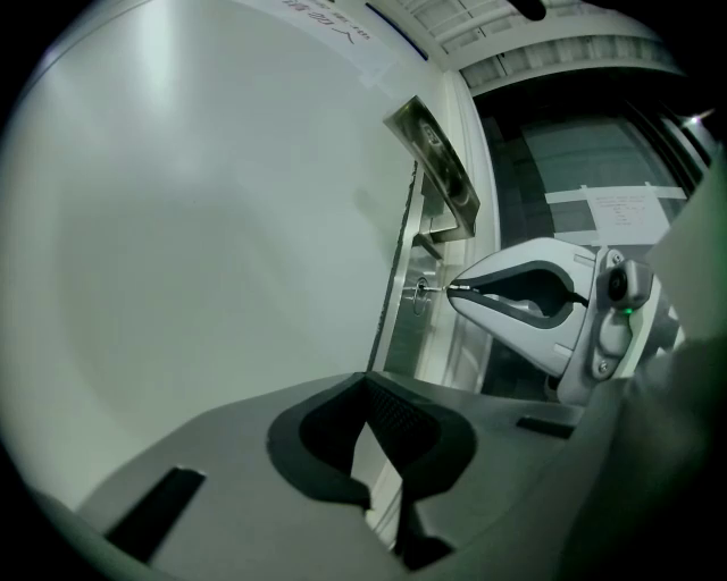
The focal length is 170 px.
- 3D dist the surface at (446, 316) to the key at (427, 288): 4.8 centimeters
- 3D dist the surface at (392, 208) to the surface at (326, 327): 12.4 centimeters
- farthest of the surface at (404, 364) and the surface at (446, 316): the surface at (446, 316)
